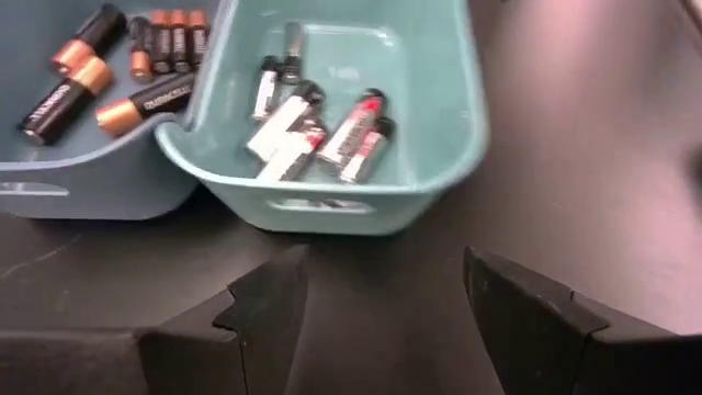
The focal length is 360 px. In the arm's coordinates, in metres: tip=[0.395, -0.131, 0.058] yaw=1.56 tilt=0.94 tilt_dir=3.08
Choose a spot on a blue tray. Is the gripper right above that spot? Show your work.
Blue tray: pixel (66, 180)
Where the gripper would land: (372, 306)
Gap right in the picture ~ -0.110 m
Gap up in the picture ~ 0.029 m
Picture right, in the arm's axes = (cos(yaw), sin(yaw)) = (cos(1.56), sin(1.56)) = (0.011, 1.000)
Picture up, in the arm's axes = (-sin(yaw), cos(yaw)) = (-1.000, 0.011)
Move = gap right * picture right + gap up * picture up = -0.110 * (0.011, 1.000) + 0.029 * (-1.000, 0.011) = (-0.030, -0.110) m
Goal = tip + move = (0.395, -0.131) + (-0.030, -0.110) = (0.365, -0.241) m
Length of the move = sqrt((-0.030)**2 + (-0.110)**2) = 0.114 m
Lined up (within 0.02 m)? 0.114 >= 0.02, so no
